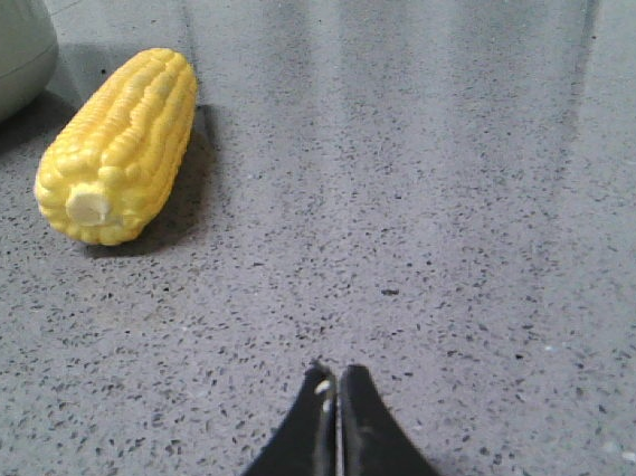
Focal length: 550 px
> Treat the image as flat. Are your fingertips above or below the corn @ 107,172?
Below
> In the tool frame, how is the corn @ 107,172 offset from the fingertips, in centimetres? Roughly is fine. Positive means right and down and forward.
(-8, -3, 11)
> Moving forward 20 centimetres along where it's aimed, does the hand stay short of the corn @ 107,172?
No
